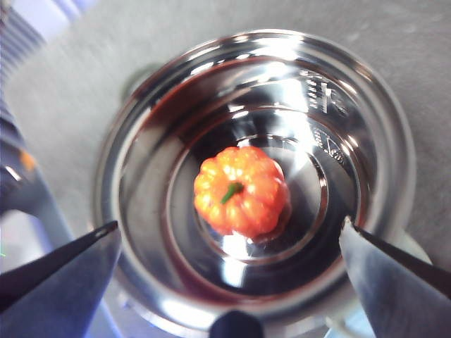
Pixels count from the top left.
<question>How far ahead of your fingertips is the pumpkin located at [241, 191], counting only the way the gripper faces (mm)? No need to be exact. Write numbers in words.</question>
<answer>One hundred thirteen millimetres.</answer>
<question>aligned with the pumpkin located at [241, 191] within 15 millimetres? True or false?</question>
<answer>False.</answer>
